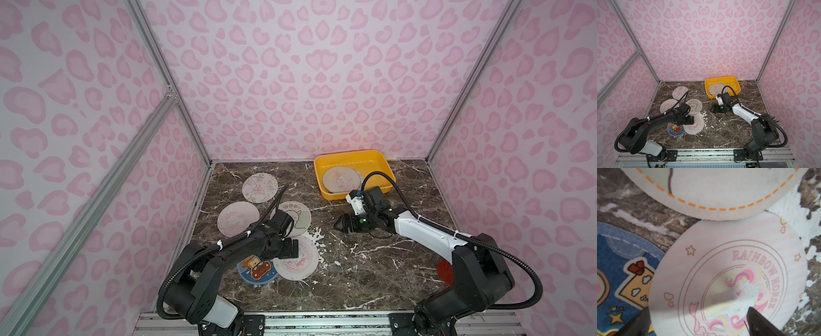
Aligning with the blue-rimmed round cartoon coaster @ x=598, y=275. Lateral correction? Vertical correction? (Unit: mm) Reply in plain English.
I'd say 80 millimetres left and 40 millimetres up.
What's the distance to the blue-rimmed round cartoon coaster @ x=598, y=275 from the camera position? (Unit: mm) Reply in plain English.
79 millimetres or so.
